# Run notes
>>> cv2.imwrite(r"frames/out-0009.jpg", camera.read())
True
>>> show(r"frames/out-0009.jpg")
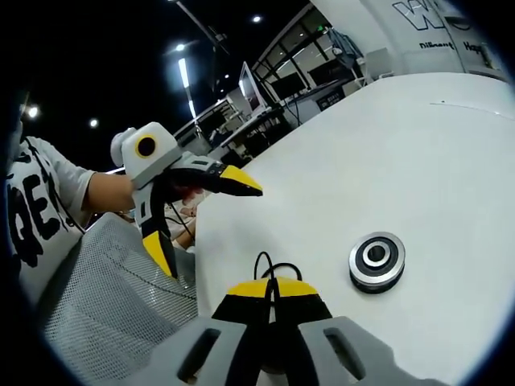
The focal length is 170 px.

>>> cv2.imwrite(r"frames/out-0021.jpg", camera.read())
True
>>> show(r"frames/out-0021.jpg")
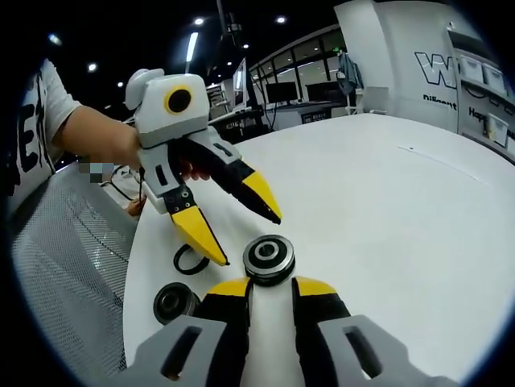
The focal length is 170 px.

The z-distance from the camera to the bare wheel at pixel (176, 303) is 4 inches.
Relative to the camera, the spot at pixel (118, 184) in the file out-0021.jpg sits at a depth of 25 inches.
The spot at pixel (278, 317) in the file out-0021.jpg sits 4 inches from the camera.
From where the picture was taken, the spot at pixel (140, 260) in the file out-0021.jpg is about 7 inches away.
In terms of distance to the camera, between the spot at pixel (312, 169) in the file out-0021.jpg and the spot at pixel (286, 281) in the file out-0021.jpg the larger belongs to the spot at pixel (312, 169) in the file out-0021.jpg.
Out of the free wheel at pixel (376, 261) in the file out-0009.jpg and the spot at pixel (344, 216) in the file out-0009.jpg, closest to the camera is the free wheel at pixel (376, 261) in the file out-0009.jpg.
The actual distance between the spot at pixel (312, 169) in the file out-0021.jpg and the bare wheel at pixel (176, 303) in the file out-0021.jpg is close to 11 inches.
